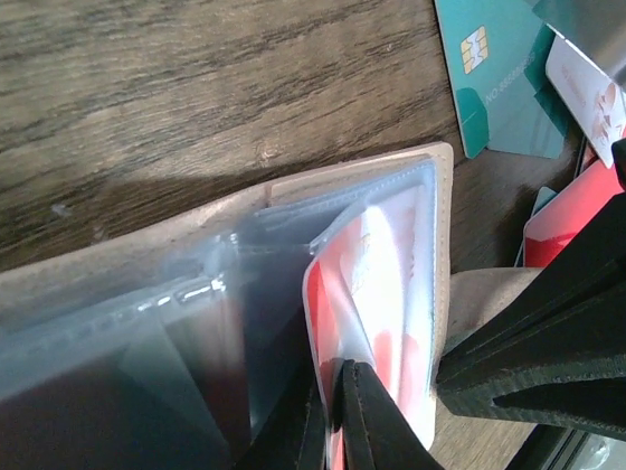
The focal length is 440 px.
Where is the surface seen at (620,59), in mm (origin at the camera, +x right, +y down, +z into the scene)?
(46, -26, 62)

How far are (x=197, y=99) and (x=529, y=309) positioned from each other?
10.1cm

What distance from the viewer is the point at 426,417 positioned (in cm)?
13.9

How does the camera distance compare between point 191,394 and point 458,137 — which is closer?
point 191,394

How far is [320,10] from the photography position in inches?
3.10

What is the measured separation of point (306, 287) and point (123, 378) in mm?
36

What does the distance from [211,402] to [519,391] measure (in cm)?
9.2

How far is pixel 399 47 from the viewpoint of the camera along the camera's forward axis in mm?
94

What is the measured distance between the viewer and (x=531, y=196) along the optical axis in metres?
0.155

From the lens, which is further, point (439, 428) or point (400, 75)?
point (439, 428)

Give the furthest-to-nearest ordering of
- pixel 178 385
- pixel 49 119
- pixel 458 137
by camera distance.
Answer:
1. pixel 458 137
2. pixel 178 385
3. pixel 49 119

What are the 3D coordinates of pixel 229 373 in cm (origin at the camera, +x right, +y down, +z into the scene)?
(-1.7, 2.8, 8.8)

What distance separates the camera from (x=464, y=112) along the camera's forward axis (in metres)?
0.113

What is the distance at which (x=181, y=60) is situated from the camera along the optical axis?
0.217 ft

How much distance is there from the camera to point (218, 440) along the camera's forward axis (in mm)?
91

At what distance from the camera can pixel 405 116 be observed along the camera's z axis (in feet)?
0.330

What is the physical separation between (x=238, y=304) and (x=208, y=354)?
0.011 m

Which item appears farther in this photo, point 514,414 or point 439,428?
point 439,428

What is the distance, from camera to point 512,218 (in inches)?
5.87

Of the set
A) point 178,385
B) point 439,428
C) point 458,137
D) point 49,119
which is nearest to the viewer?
point 49,119

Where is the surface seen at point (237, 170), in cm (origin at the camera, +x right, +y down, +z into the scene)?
(-1.3, -1.1, 7.7)

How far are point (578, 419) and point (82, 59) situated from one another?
0.473ft

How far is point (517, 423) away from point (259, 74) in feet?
0.697
